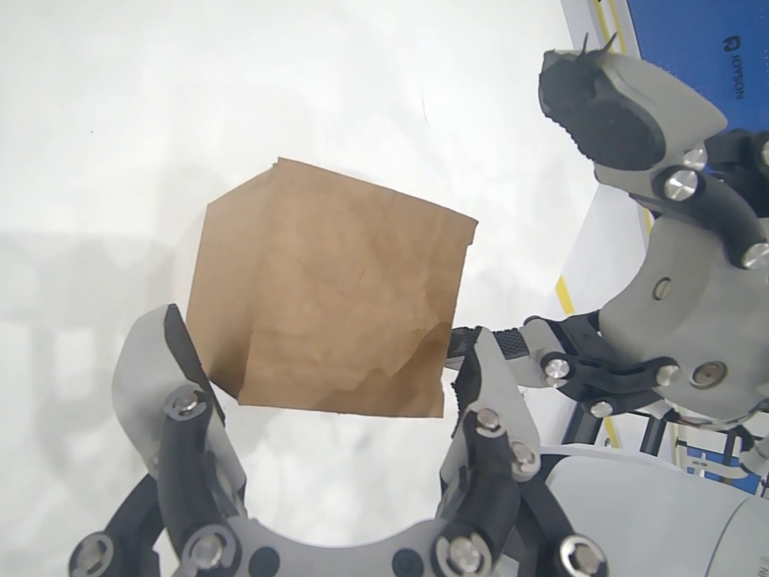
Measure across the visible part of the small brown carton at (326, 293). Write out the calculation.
True span ~ 7.9 cm
Edge pixels: (305, 409), (348, 176)
Span in pixels = sqrt((348 - 305)**2 + (409 - 176)**2) = 237 px
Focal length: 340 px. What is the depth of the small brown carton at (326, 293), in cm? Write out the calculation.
Depth = focal length * true span / span in pixels = 340 * 7.9 / 237 = 11.3 cm
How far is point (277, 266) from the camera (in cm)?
10.7
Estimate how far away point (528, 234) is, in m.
0.383
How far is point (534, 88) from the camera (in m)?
0.361
